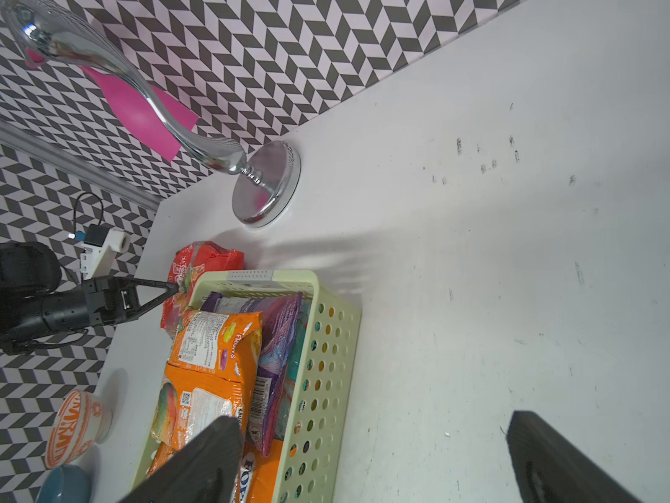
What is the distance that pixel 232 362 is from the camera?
26.4cm

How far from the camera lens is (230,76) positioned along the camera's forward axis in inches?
18.47

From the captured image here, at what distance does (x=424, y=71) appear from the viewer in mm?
372

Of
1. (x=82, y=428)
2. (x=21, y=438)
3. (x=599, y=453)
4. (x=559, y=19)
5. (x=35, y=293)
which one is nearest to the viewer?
(x=599, y=453)

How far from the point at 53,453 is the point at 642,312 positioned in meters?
0.798

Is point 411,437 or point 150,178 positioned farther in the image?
point 150,178

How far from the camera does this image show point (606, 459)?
6.51 inches

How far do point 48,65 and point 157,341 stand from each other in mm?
466

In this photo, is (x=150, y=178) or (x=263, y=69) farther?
(x=150, y=178)

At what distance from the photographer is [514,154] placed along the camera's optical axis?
267 mm

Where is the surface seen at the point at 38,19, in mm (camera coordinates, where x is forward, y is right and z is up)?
(302, -296, 216)

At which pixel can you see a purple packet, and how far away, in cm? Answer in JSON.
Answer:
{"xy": [277, 331], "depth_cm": 28.7}

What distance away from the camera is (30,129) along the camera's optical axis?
0.624m

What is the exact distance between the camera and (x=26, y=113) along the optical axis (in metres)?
0.587

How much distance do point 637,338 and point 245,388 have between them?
0.301 meters

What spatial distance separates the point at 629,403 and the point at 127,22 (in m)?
0.668

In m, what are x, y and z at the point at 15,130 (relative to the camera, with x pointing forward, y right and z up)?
(0.619, -0.659, 0.231)

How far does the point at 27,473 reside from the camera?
56.7 cm
